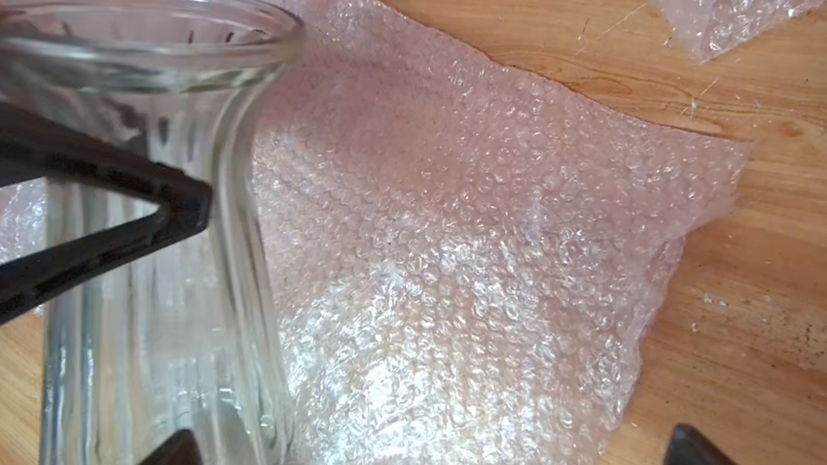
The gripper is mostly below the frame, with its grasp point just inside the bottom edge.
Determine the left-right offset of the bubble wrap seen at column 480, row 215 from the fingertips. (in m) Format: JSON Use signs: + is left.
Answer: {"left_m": -0.024}
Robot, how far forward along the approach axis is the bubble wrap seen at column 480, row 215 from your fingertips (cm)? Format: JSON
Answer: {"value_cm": 18.1}
